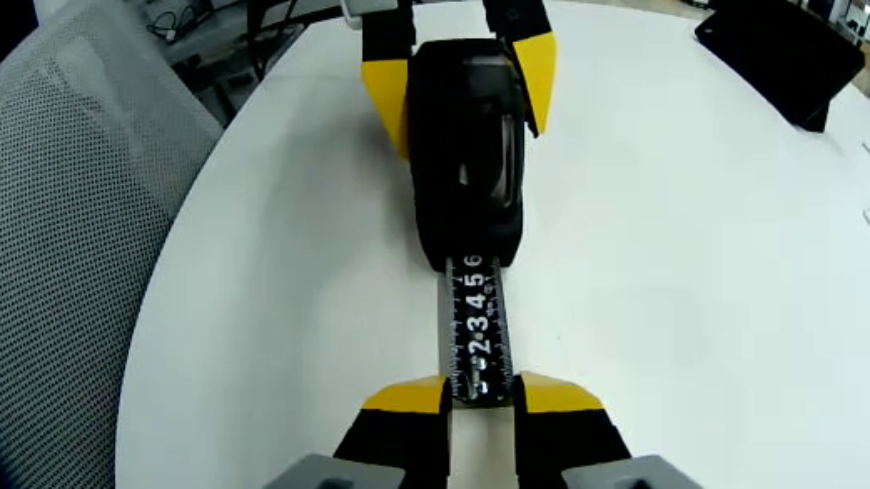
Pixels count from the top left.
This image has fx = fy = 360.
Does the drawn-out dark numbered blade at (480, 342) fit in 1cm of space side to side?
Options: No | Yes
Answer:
No
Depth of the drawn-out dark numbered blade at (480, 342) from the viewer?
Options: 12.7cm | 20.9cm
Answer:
12.7cm
